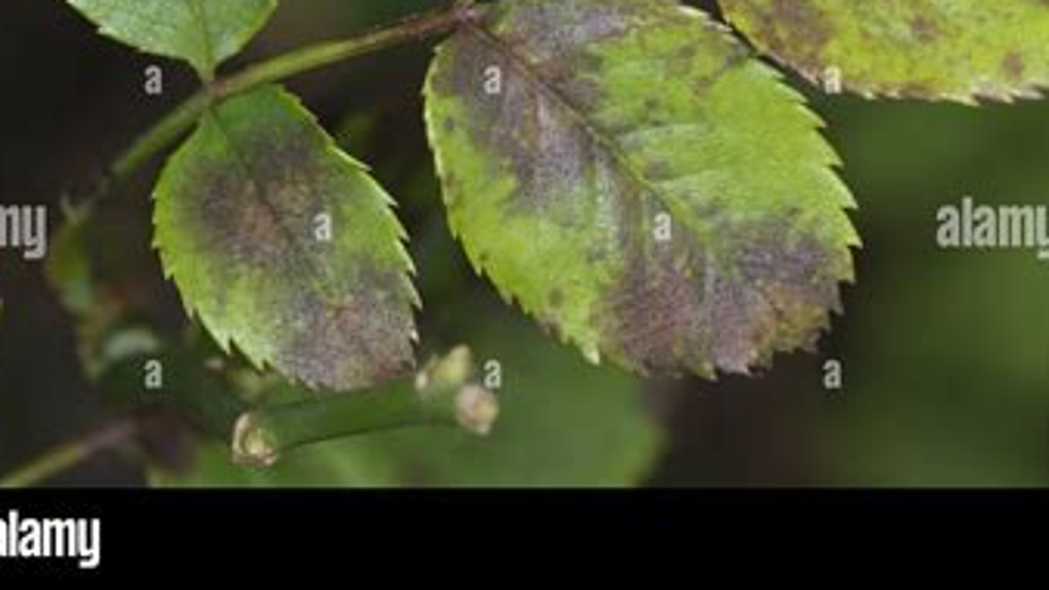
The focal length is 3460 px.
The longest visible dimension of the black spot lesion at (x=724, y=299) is 16 millimeters.
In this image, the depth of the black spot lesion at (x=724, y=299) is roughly 218 millimeters.
